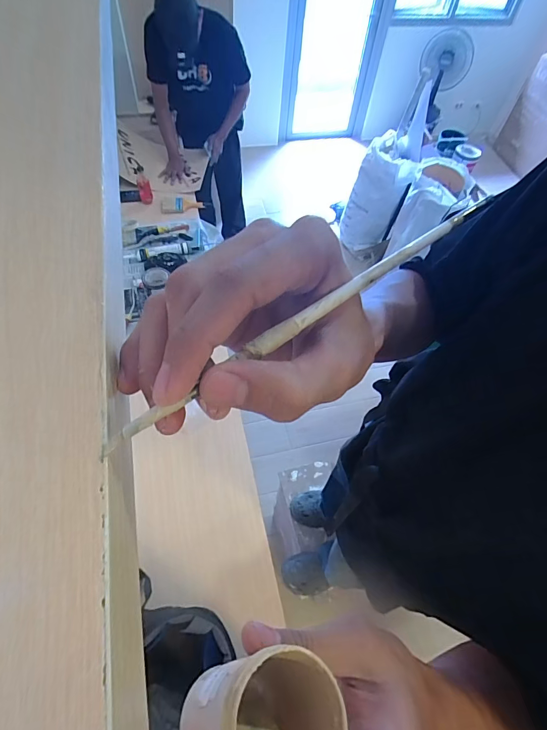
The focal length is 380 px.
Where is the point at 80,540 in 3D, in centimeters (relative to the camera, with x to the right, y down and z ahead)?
(-5.4, 4.9, 10.8)

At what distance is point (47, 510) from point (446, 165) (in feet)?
7.901

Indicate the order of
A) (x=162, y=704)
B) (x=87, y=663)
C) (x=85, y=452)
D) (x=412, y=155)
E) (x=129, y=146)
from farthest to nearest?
(x=412, y=155) > (x=129, y=146) > (x=162, y=704) > (x=85, y=452) > (x=87, y=663)

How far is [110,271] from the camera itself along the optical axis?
1537mm

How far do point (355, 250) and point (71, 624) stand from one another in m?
2.859

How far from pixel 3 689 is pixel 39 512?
0.040 metres

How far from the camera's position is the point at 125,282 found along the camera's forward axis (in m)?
1.524

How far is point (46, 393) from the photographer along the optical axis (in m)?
0.129

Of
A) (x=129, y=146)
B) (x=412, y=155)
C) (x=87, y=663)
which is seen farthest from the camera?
(x=412, y=155)

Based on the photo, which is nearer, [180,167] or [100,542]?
[100,542]

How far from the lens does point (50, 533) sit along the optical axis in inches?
4.24

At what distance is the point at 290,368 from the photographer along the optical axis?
0.133 metres

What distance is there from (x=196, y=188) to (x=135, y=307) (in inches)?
30.31

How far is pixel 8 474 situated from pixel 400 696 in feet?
0.596

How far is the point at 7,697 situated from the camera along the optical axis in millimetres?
89

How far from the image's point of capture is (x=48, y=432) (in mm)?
123

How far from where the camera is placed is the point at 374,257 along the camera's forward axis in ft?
8.492

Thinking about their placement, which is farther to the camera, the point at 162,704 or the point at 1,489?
the point at 162,704

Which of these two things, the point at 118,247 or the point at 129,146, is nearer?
the point at 118,247

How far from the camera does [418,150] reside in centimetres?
220.6

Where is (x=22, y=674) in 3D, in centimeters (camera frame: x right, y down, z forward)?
(-6.0, 7.4, 9.1)

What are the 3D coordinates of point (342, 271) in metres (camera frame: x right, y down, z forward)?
(0.028, -0.038, 0.156)

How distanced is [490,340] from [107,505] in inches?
18.29
